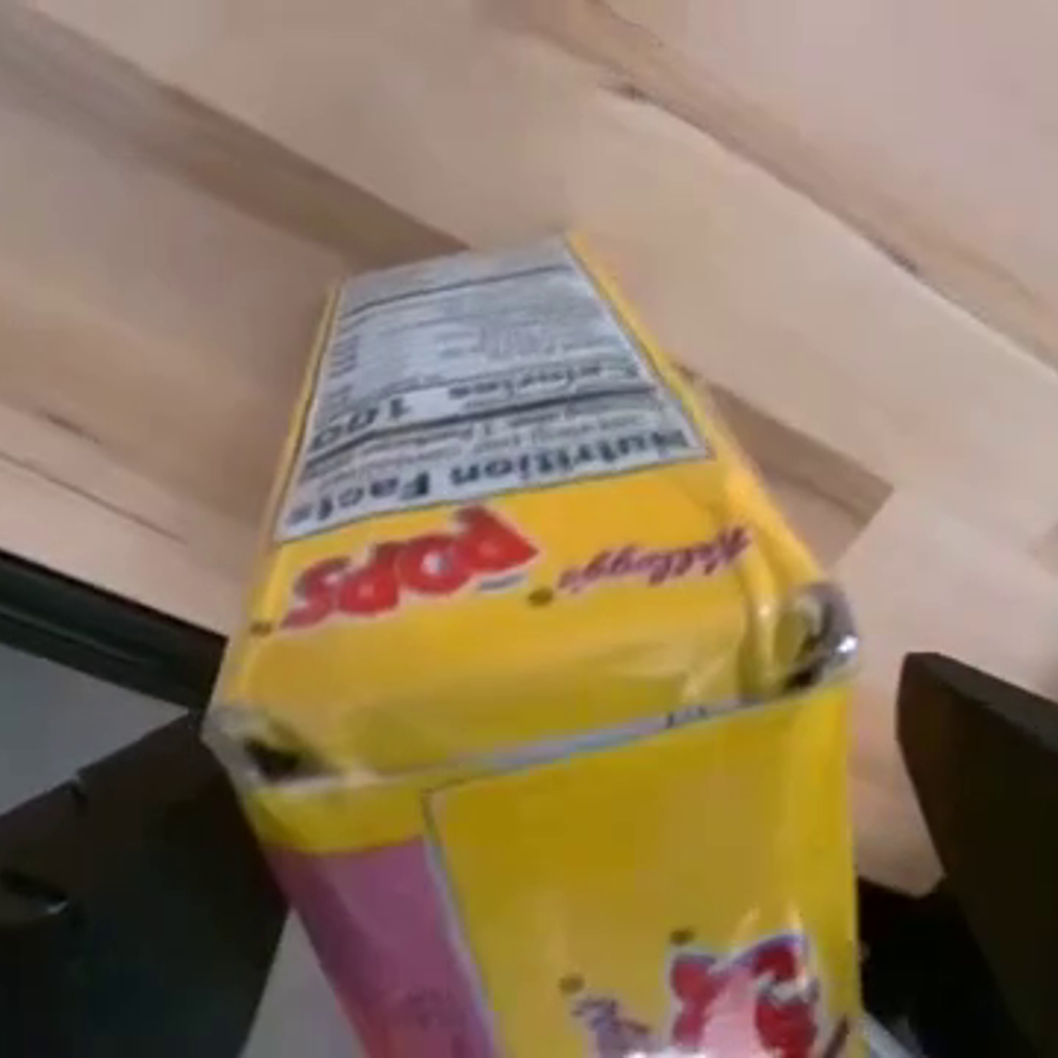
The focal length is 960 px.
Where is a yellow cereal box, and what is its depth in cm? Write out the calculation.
Pixel: (527, 715)
Edges: (226, 657), (849, 646)
Size in pixels = sqrt((849 - 226)^2 + (657 - 646)^2) = 623 px
Actual size: about 4.1 cm
Distance from the camera = focal length * actual size / size in pixels = 960 * 4.1 / 623 = 6.3 cm
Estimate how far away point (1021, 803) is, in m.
0.084
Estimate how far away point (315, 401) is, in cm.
10.8
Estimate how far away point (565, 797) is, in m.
0.061
